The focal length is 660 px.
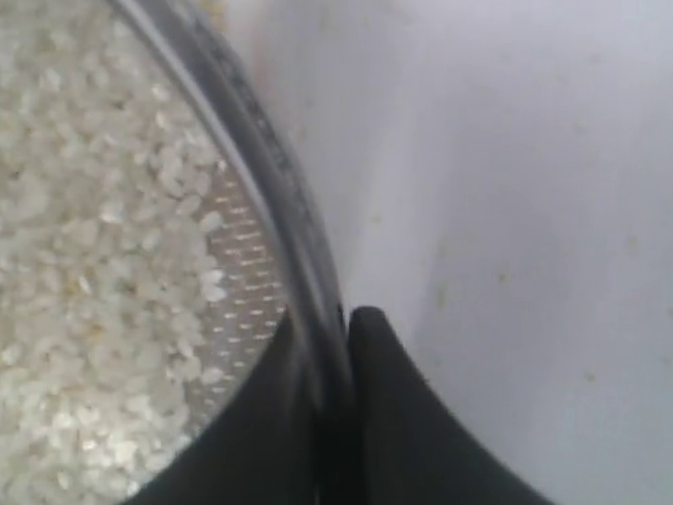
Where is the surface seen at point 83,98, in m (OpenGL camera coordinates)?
(-0.047, 0.029, -0.123)

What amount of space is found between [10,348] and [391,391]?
82 millimetres

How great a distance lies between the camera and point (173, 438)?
13.8cm

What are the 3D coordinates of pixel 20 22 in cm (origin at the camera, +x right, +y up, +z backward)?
(-5.7, 4.2, -11.9)

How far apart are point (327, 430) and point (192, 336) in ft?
0.168

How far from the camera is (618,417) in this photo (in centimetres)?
17.4

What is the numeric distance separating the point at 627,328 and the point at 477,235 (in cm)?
4.4

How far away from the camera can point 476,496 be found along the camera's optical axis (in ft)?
0.235

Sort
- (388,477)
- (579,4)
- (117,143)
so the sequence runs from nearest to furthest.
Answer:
(388,477) → (117,143) → (579,4)

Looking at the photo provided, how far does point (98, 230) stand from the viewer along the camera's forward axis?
12.9 cm

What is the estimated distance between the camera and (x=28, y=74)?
0.122m

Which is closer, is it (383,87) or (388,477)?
(388,477)

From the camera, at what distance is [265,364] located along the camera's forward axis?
4.04 inches

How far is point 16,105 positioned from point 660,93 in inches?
5.47

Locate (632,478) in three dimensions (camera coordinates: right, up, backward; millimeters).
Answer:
(77, -58, -177)

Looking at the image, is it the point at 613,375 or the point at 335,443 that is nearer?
the point at 335,443

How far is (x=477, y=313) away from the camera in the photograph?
0.172m

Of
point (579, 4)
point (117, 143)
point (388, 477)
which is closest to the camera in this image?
point (388, 477)

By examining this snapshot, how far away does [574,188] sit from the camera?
0.160 metres

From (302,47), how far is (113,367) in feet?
0.279

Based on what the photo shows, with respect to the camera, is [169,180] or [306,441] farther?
[169,180]

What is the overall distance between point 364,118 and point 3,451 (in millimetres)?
108

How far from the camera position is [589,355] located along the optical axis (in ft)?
0.562
